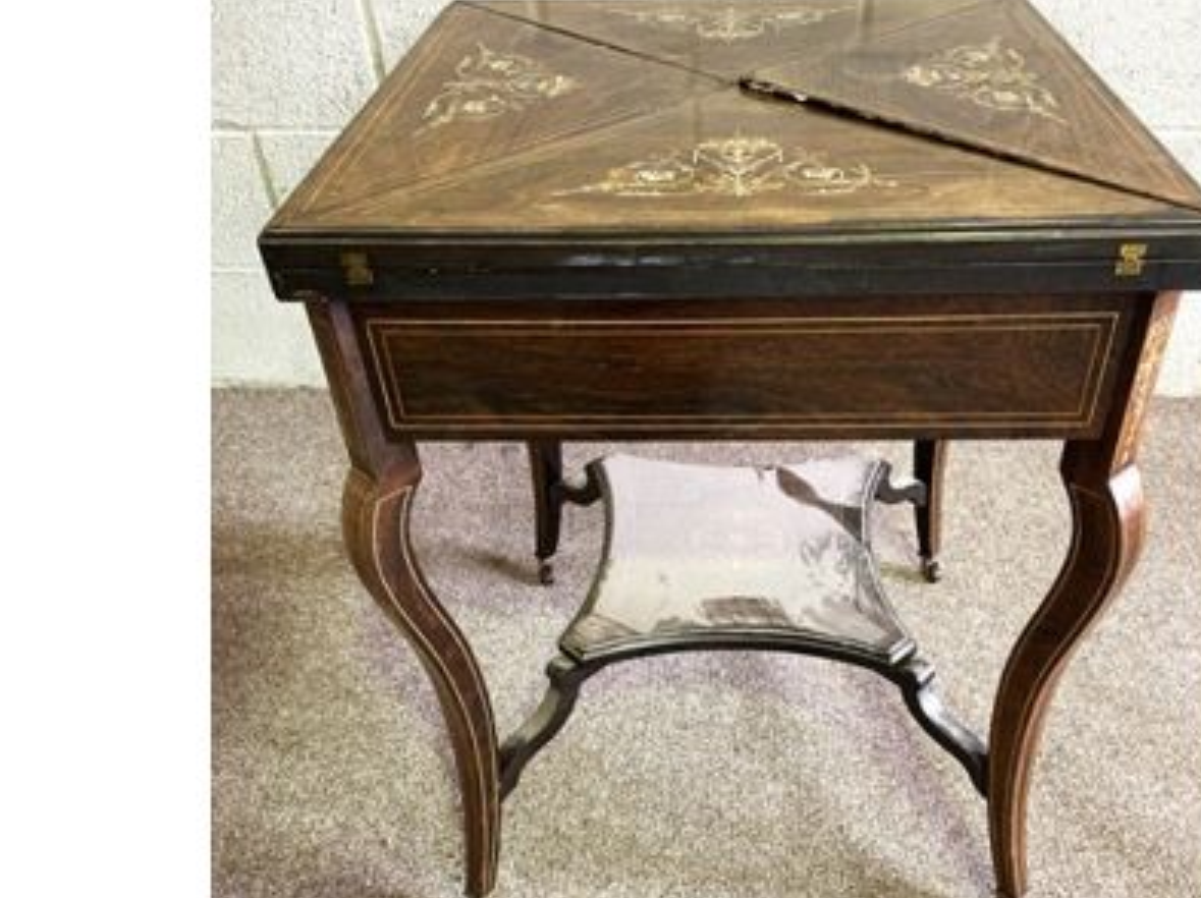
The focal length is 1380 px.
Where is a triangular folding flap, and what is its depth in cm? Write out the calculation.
Location: (738, 181)
Edges: (328, 218), (1165, 206)
Size in the image = √((1165 - 328)² + (218 - 206)²) = 837 px
True size ≈ 49.9 cm
Distance = focal length × true size / size in the image = 1380 × 49.9 / 837 = 82.3 cm
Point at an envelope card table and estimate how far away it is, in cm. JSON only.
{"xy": [747, 279], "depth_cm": 76.6}
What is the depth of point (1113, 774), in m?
1.225
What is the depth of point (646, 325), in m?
0.793
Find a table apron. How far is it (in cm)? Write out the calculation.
Location: (747, 368)
Edges: (368, 368), (1113, 368)
Size in the image = 1113 - 368 = 745 px
True size ≈ 43.8 cm
Distance = focal length × true size / size in the image = 1380 × 43.8 / 745 = 81.1 cm
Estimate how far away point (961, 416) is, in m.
0.819
